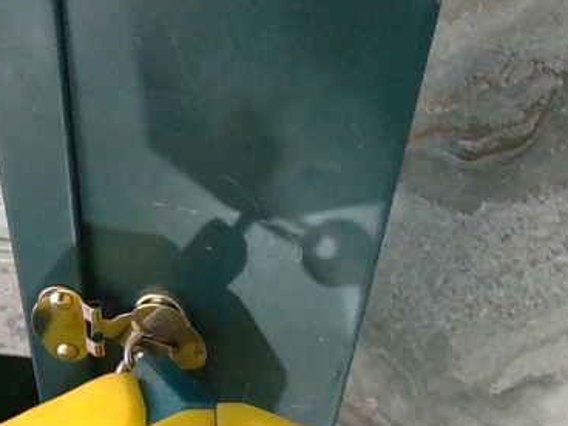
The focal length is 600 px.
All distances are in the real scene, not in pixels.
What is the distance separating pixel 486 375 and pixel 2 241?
810 mm

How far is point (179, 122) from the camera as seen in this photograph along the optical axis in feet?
0.350

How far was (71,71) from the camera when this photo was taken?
0.101 metres

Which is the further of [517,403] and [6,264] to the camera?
[6,264]

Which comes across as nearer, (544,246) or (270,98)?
(270,98)

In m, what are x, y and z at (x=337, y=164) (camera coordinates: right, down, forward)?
(0.009, -0.009, 0.110)

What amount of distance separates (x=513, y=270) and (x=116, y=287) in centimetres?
12.2

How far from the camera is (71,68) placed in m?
0.101

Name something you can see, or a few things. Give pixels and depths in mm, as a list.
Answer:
- hasp (68, 320): 127 mm

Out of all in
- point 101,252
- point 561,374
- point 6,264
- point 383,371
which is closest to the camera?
point 101,252

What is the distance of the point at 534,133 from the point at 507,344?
6.4cm

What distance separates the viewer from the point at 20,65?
10.0 cm

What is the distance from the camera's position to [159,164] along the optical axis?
11.2 cm

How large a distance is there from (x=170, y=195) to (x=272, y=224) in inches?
0.81

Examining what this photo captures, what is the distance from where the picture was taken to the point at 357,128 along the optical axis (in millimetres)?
106

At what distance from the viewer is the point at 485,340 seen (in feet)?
0.644

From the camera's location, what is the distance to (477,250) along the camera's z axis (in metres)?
0.202

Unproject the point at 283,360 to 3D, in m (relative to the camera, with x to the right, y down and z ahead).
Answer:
(0.000, 0.034, 0.139)
